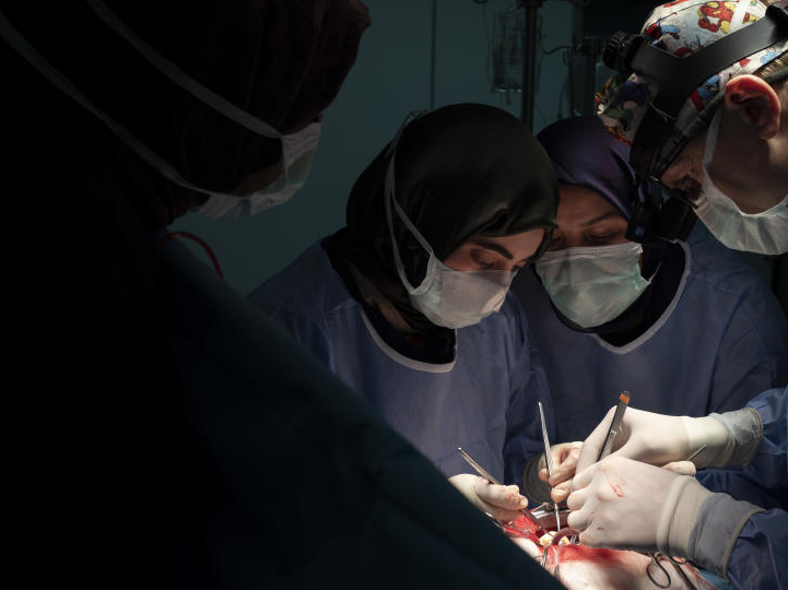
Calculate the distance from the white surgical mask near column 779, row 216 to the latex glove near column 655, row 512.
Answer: Close to 31.0 centimetres.
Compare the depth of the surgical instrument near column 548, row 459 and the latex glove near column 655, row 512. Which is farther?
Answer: The surgical instrument sits farther back.
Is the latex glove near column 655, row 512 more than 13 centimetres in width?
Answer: no
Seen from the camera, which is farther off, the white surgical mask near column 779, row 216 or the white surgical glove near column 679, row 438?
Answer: Probably the white surgical glove.
